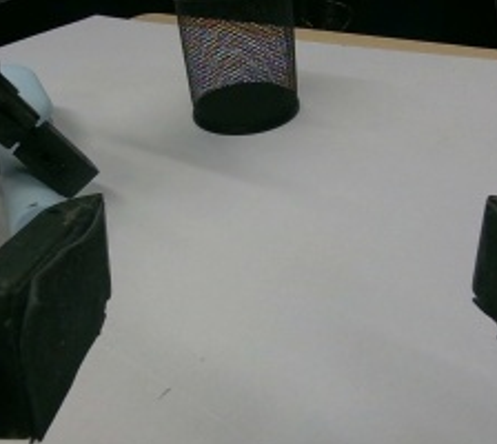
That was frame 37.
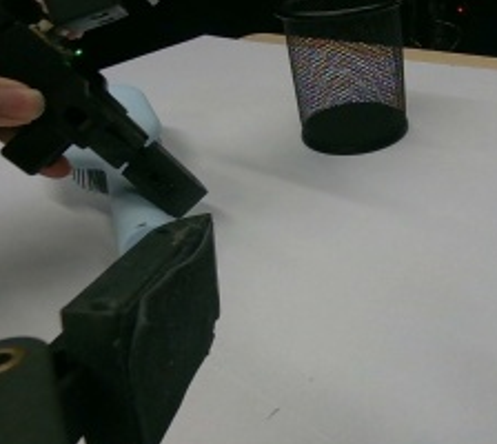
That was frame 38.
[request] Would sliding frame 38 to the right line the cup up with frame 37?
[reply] no
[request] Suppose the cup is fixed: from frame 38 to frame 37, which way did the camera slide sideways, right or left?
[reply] right
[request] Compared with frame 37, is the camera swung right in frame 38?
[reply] no
